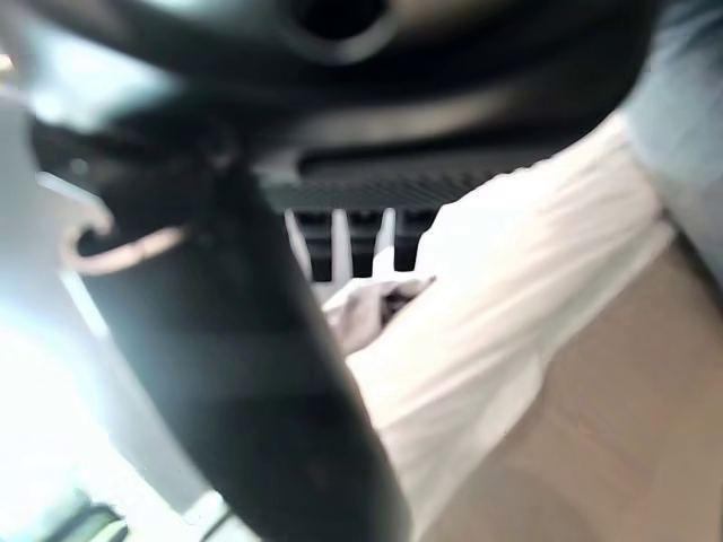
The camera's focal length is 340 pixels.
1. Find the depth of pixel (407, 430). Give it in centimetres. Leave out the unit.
33.9
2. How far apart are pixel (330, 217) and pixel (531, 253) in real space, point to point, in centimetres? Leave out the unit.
39.2
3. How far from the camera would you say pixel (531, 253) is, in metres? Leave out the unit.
0.435
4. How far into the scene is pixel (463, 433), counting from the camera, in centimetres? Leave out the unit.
34.1
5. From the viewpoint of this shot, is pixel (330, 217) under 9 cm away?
no
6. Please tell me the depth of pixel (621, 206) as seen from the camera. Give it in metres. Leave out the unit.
0.433
